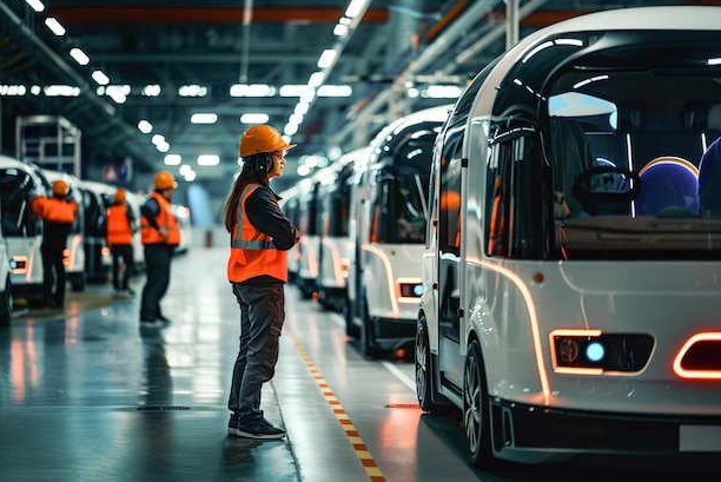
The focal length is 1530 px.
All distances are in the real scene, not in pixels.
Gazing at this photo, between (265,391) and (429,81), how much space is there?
64.9 ft

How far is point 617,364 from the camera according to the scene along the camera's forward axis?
766 centimetres

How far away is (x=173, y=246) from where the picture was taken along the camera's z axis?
22.4 m

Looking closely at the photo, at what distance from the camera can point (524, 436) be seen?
7861 mm

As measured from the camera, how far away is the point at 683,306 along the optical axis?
7742 millimetres

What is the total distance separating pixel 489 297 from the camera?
27.6 ft

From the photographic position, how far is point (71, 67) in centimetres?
3721

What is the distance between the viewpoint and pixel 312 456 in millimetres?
9360

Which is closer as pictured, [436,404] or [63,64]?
[436,404]

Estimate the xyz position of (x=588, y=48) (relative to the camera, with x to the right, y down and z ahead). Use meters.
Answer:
(1.21, -1.02, 8.15)

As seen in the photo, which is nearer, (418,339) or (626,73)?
(626,73)

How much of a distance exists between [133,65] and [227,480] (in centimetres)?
4114

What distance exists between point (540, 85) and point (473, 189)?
108 centimetres

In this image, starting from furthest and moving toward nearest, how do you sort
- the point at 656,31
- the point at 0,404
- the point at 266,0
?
the point at 266,0
the point at 0,404
the point at 656,31

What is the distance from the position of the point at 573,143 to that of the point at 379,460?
2.36 m

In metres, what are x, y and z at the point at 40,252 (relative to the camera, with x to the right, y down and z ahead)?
(-5.40, 0.20, 25.82)

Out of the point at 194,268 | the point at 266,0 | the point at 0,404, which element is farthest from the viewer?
the point at 194,268

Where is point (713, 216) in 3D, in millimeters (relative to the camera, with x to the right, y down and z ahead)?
(1858, -130, 8050)

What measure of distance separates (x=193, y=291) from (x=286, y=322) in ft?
37.9

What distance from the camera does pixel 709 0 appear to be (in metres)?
21.3

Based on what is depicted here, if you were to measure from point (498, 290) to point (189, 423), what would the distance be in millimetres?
3575

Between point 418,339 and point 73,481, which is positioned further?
point 418,339

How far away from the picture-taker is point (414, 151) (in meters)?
16.7
